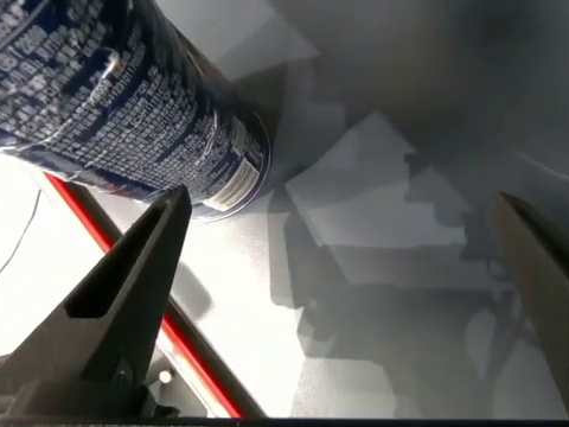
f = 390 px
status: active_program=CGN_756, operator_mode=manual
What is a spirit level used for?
A spirit level is used to check whether a surface is perfectly horizontal or vertical.
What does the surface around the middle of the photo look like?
It is a smooth grey surface with patches of bright light, shadows and reflections.
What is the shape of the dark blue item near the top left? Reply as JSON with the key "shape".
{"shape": "cylinder"}
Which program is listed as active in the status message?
The active program is CGN_756.
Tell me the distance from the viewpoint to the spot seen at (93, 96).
8.7 cm
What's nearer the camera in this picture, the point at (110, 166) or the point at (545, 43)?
the point at (110, 166)
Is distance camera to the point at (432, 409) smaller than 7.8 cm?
no
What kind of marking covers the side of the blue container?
Small, pale printed text
